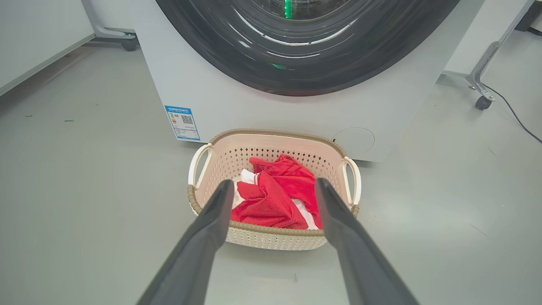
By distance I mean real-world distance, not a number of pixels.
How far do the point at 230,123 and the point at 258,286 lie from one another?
1.094 ft

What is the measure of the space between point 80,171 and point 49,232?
0.14 m

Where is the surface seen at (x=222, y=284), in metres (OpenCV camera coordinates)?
(-0.087, 0.245, 0.367)

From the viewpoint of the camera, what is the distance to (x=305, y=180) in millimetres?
410

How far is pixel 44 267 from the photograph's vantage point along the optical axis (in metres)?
0.33

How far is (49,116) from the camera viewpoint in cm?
53.3

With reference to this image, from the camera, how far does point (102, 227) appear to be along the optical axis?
0.39 metres

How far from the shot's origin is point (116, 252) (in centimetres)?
36.7

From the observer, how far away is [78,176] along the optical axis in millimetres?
445

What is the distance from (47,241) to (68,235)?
1.32 inches

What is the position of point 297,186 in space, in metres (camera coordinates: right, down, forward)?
(0.053, 0.078, 0.415)

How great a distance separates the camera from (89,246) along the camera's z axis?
0.36 meters

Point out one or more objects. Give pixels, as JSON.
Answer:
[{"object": "basket", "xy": [271, 134]}, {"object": "washing machine", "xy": [203, 84]}, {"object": "clothes", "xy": [275, 199]}]

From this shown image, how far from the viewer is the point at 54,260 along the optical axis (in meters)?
0.34
